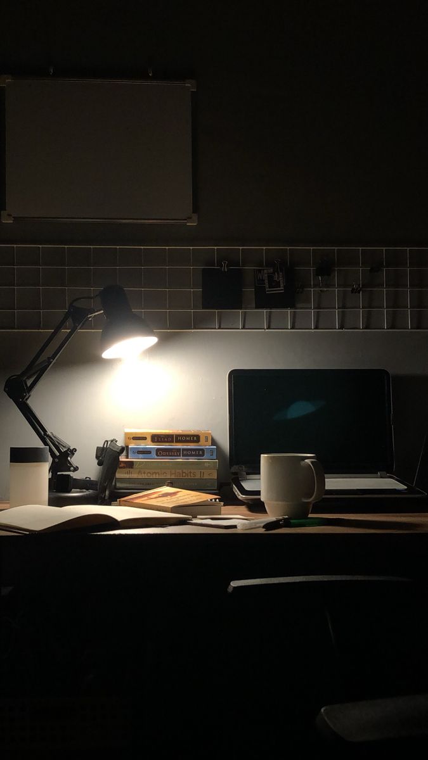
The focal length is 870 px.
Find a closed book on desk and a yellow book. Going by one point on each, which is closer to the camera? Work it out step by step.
Closed book on desk: at (175, 501), depth: about 154.2 cm
Yellow book: at (165, 472), depth: about 175.3 cm
Comparison: 154.2 < 175.3
Answer: closed book on desk
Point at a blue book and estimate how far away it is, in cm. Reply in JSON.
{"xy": [172, 452], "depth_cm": 177.2}
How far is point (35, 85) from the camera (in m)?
1.940
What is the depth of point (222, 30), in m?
1.984
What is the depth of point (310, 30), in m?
1.997
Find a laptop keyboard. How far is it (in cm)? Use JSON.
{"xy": [344, 483], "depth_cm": 173.6}
